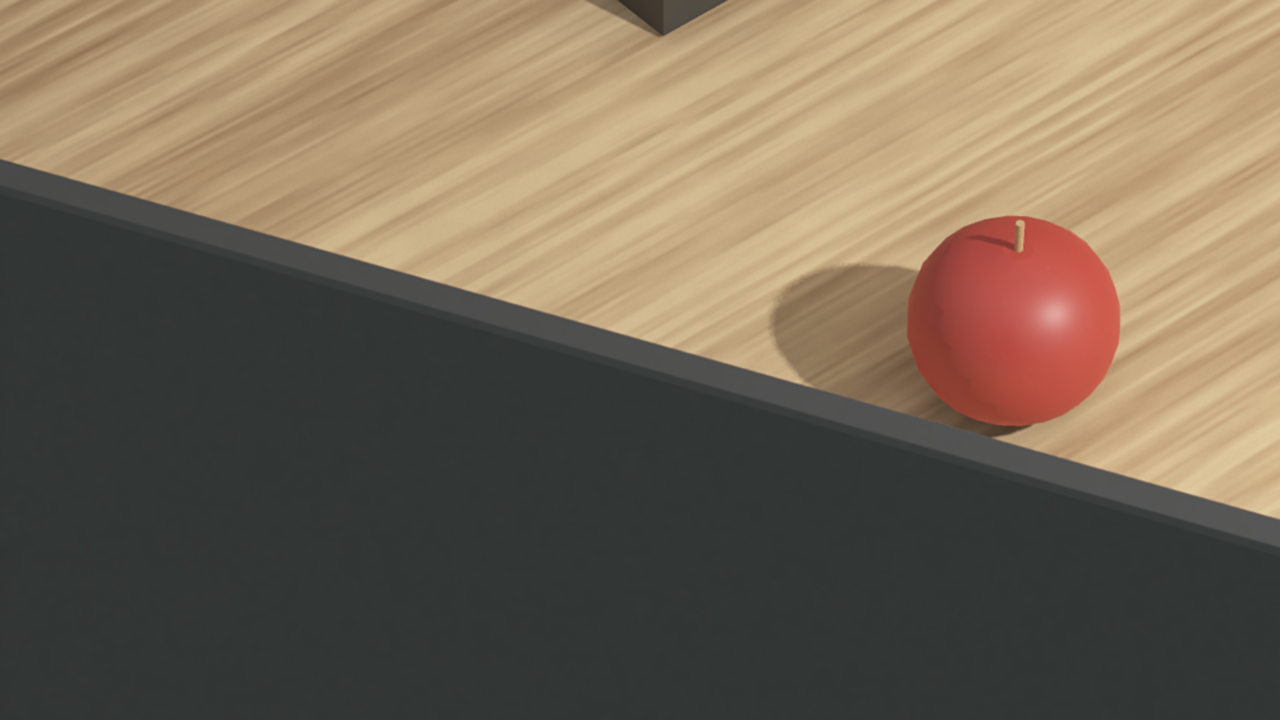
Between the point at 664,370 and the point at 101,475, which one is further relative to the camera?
the point at 101,475

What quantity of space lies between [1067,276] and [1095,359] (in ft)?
0.083

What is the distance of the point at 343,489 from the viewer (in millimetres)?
918

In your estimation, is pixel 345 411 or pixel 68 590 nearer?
pixel 345 411

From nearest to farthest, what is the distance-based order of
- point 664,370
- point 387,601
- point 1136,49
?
1. point 664,370
2. point 387,601
3. point 1136,49

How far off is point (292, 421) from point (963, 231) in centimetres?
58.9

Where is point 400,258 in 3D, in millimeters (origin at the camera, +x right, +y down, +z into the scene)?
(-72, -30, 1544)

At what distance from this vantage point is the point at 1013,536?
85.9 centimetres

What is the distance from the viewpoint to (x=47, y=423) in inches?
36.91

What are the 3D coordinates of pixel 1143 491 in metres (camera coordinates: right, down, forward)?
(0.083, 0.022, 0.847)

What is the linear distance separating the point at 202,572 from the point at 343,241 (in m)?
0.604

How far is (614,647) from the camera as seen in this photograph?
3.013 feet

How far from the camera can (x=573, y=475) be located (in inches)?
35.09

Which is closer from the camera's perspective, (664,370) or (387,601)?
(664,370)

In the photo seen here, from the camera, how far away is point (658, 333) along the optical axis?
1.521 metres

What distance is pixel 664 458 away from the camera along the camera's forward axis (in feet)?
2.885

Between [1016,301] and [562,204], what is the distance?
0.170m

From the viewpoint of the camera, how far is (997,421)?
147.5cm

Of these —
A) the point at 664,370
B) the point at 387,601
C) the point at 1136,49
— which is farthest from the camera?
the point at 1136,49

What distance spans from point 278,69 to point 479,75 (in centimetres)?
6.3

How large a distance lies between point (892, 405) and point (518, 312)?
630 mm

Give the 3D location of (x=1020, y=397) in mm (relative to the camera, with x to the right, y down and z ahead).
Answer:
(108, 11, 1463)

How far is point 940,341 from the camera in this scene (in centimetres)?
146.4
